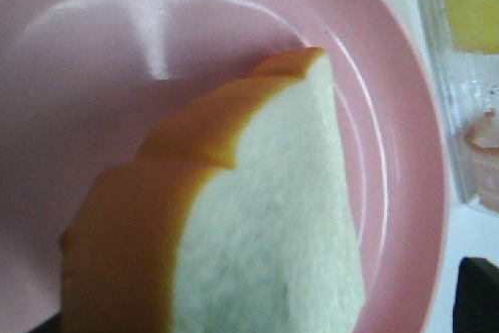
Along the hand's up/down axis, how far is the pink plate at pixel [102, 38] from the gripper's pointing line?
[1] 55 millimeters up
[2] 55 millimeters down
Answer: [1] 55 millimeters up
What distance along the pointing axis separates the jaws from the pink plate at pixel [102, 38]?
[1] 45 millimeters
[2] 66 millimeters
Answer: [1] 45 millimeters
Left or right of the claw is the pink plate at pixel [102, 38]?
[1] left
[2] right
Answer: [1] left
